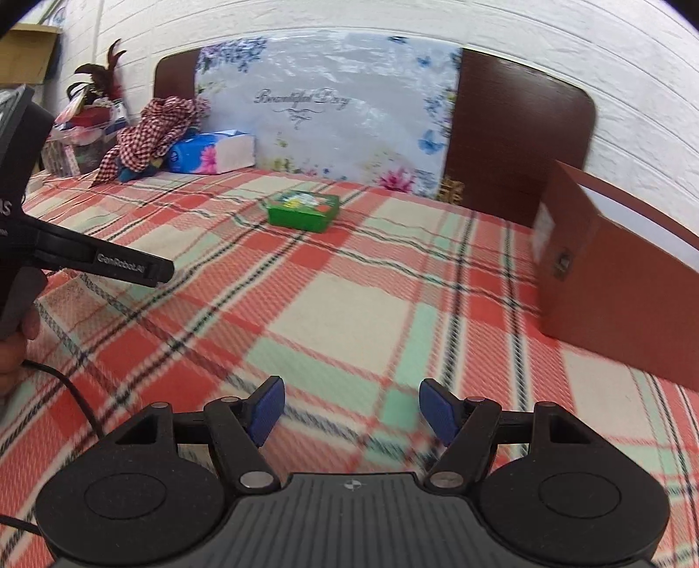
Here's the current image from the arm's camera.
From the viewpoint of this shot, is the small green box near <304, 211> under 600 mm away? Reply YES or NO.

YES

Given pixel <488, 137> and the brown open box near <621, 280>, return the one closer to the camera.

the brown open box near <621, 280>

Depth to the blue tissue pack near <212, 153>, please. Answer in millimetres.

~430 mm

